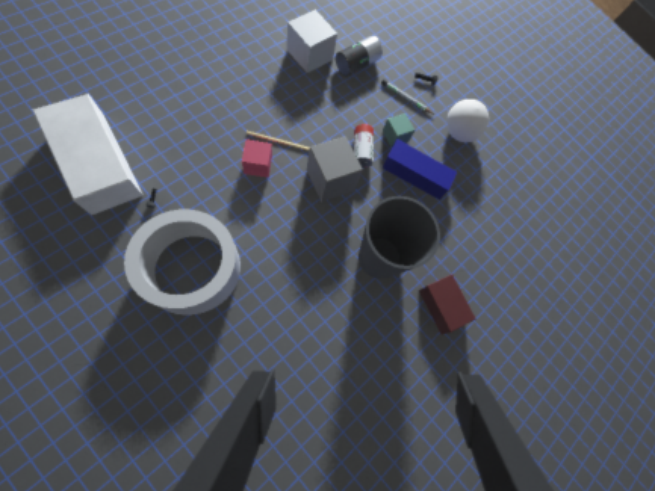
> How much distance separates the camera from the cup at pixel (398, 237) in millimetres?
The camera sees the cup at pixel (398, 237) at a depth of 444 mm.
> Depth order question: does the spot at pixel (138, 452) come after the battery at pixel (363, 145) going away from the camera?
Nope
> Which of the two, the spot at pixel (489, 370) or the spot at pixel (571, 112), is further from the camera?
Of the spot at pixel (489, 370) and the spot at pixel (571, 112), the one with the larger depth is the spot at pixel (571, 112).
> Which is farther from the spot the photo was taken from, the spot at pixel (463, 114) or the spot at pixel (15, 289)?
Seen from the camera, of the spot at pixel (463, 114) and the spot at pixel (15, 289) the further one is the spot at pixel (463, 114).
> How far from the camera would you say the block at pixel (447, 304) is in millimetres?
The camera is separated from the block at pixel (447, 304) by 419 mm.
